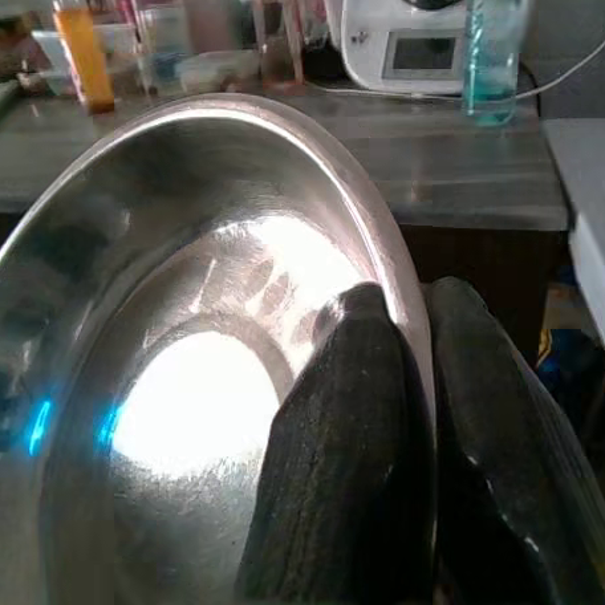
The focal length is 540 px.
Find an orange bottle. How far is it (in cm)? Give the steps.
Position in the image: (82, 55)
Endpoints: (71, 64), (104, 54)
Span in the image = sqrt((104 - 71)^2 + (64 - 54)^2) = 34 px
Real span: about 5.1 cm
Distance = focal length * real span / span in the image = 540 * 5.1 / 34 = 81.0 cm
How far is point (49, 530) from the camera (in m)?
0.16
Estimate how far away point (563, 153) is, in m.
0.57
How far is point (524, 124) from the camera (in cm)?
67.0
